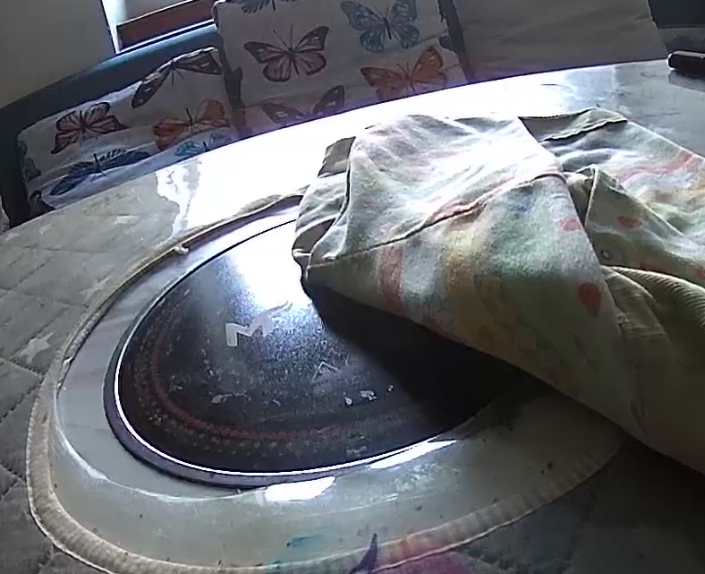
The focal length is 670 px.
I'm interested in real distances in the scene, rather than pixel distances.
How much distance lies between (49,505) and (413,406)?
15.3 centimetres

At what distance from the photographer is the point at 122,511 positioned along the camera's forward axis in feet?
0.751

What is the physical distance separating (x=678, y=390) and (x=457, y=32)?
181.6 centimetres

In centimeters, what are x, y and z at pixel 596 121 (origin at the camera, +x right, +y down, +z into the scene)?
(16.4, -12.3, 43.9)

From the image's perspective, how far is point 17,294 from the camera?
455mm

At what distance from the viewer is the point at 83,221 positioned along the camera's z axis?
55.5 centimetres

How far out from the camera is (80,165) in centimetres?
167.8

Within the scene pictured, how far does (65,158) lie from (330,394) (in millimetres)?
1698

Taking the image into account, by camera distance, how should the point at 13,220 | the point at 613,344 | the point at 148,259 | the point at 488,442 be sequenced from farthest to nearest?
the point at 13,220 > the point at 148,259 > the point at 488,442 > the point at 613,344

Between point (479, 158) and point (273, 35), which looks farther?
point (273, 35)

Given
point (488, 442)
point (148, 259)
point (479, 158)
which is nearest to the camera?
point (488, 442)

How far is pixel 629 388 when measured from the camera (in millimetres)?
177

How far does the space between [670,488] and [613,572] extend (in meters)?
0.036

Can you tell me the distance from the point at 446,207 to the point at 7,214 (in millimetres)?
1730

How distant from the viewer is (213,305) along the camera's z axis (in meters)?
0.349

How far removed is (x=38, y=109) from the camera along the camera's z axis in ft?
5.779

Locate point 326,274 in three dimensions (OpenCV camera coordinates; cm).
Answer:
(-1.2, -0.6, 31.0)

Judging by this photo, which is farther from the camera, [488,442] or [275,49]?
[275,49]

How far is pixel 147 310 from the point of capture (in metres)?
0.368

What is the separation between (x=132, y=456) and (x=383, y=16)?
1686mm

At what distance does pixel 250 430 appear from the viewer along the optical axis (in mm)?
252

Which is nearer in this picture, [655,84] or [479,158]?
[479,158]

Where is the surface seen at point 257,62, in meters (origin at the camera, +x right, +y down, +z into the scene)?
(-0.270, -0.620, 1.739)
